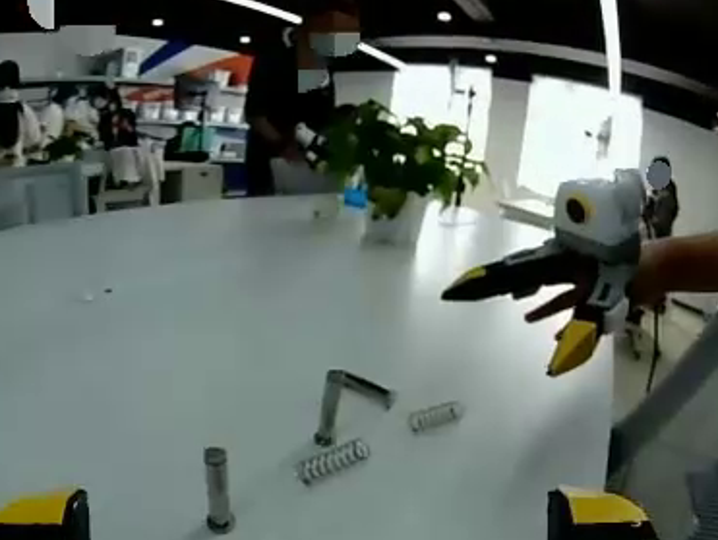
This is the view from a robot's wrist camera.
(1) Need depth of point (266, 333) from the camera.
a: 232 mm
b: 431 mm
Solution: b
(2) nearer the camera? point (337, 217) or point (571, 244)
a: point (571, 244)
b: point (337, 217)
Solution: a
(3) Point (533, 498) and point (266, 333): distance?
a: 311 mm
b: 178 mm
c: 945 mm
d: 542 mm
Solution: a
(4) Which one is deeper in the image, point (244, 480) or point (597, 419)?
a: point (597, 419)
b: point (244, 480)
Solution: a
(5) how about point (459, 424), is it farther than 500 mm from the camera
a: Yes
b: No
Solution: b
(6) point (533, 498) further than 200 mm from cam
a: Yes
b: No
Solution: a
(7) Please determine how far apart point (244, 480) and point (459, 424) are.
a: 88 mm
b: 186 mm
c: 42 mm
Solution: b
